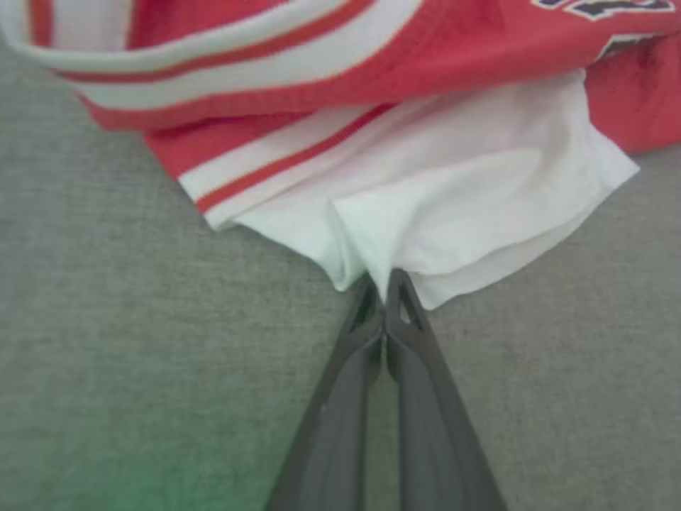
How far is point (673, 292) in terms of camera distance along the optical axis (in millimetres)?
114

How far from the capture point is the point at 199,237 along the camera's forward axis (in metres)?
0.09

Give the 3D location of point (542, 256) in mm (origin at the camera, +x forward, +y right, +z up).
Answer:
(106, 67, 0)

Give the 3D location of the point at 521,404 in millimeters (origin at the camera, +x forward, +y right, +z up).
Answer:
(89, 51, -42)

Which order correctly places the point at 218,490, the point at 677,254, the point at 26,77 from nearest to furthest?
the point at 218,490 < the point at 26,77 < the point at 677,254

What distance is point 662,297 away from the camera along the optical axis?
0.11m

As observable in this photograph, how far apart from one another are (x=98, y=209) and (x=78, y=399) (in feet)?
0.14

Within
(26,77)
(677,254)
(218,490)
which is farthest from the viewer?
(677,254)

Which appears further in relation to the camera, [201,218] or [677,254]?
[677,254]

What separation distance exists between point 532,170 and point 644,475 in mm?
106

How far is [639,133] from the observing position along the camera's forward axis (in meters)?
0.14

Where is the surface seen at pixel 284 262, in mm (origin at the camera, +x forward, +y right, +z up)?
(91, -14, -2)

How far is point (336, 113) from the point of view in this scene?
10.2 cm

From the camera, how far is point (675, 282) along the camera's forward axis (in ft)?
0.38

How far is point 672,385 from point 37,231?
0.19 metres

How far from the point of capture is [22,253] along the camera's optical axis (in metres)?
0.08

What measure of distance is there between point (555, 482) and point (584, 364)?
36 millimetres

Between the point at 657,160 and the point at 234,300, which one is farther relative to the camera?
the point at 657,160

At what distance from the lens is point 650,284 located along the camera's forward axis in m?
0.11

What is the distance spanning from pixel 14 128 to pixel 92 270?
0.05 metres

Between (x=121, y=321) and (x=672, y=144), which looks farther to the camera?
(x=672, y=144)

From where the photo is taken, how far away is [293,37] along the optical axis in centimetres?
7.2

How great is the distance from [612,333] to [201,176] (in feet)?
0.44
